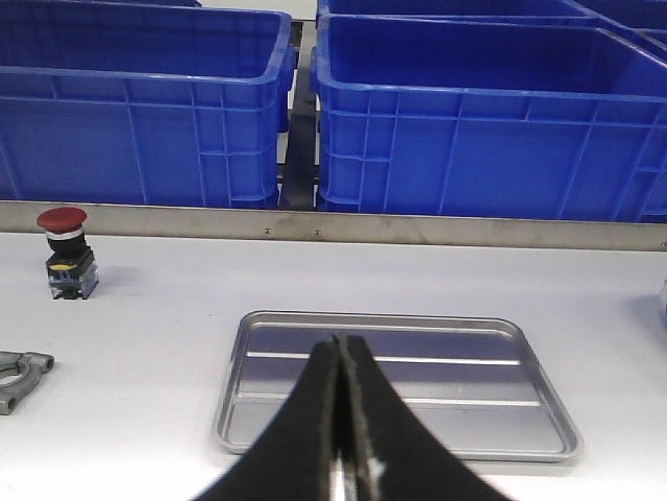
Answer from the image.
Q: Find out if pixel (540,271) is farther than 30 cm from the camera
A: Yes
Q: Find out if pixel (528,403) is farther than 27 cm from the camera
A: Yes
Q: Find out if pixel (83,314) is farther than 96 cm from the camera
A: No
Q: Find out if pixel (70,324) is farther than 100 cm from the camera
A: No
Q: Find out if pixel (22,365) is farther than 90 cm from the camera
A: No
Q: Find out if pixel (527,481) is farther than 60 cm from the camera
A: No
